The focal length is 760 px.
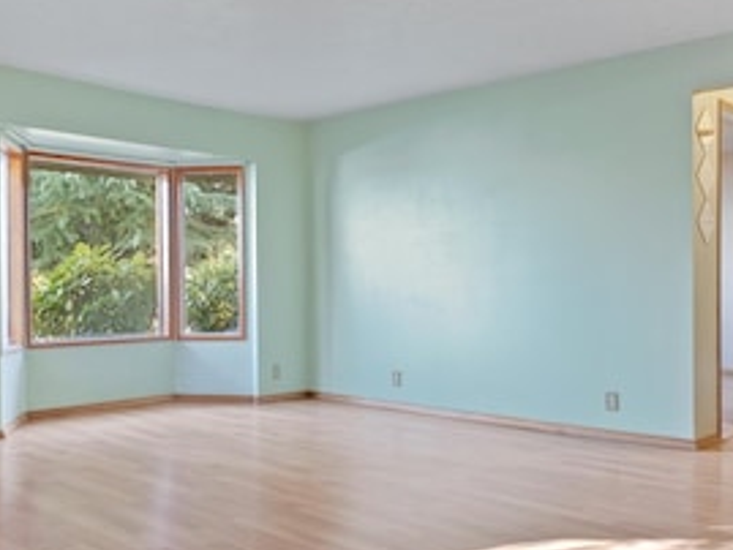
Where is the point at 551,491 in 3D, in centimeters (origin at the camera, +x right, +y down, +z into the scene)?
(84, 103, 380)

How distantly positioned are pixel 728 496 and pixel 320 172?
4061 mm

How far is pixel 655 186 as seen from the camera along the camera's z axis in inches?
198

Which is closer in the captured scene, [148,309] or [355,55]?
[355,55]

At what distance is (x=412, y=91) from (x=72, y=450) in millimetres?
3530

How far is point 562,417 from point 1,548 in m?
3.75

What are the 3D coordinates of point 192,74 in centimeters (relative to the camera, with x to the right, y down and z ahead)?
(-121, -136, 503)

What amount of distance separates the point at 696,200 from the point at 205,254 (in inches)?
146

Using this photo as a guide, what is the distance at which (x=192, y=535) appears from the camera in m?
2.93

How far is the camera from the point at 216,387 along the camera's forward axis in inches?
256

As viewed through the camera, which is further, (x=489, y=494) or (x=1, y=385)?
(x=1, y=385)

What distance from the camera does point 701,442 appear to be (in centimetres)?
496

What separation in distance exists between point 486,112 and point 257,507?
3.48m

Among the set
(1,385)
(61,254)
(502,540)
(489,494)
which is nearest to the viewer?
(502,540)

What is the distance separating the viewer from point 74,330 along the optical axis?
5.81 metres

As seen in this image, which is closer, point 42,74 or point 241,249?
point 42,74

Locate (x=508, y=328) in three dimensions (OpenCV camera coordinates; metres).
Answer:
(0.94, 0.37, 5.59)

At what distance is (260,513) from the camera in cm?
326

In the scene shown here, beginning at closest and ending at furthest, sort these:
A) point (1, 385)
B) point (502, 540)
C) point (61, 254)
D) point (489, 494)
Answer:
point (502, 540), point (489, 494), point (1, 385), point (61, 254)

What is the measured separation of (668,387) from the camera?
16.3 feet

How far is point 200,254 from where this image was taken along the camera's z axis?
654cm

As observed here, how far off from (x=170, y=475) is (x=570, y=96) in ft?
11.6

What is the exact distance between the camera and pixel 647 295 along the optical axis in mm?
5037
